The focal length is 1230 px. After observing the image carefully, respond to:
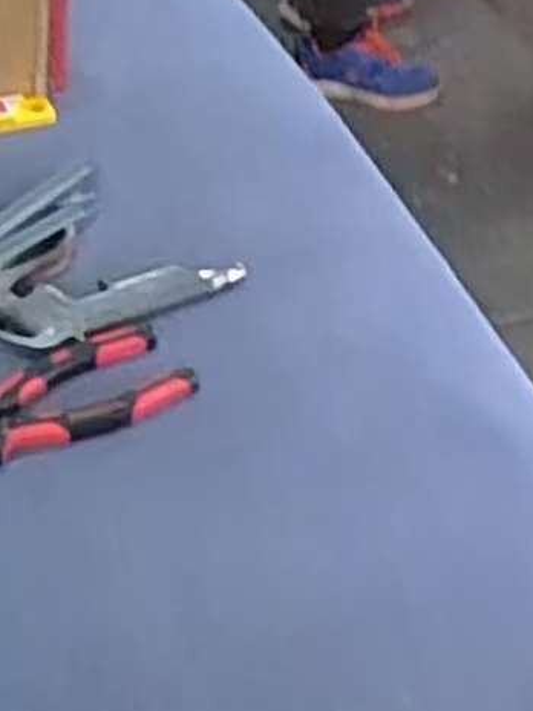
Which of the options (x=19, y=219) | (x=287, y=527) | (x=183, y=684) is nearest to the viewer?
(x=183, y=684)

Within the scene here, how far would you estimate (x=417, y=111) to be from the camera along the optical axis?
7.607ft

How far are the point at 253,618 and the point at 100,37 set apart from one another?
0.464 metres

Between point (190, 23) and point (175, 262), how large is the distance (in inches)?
11.47

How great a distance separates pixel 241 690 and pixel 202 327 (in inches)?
8.15

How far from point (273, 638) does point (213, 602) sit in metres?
0.030

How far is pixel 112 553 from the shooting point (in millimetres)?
524

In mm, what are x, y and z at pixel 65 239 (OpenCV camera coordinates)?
(-109, -62, 657)

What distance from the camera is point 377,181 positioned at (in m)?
0.797

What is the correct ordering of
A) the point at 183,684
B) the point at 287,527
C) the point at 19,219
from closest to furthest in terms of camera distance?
the point at 183,684 < the point at 287,527 < the point at 19,219

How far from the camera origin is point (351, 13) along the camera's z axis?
263.5 centimetres

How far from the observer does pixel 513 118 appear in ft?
7.722

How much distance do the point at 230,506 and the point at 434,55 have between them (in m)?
2.033

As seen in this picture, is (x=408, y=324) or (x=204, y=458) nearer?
(x=204, y=458)

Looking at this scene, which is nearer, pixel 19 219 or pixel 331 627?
pixel 331 627

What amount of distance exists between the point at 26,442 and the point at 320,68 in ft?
6.304

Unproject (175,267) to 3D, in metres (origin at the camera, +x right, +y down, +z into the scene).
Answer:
(-0.048, -0.046, 0.647)

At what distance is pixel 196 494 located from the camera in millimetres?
553

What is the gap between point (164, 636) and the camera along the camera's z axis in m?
0.502

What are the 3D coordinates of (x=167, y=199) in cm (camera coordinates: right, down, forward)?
(-5.9, -9.2, 72.9)

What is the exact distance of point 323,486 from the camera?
572 millimetres

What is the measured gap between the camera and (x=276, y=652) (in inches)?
19.84
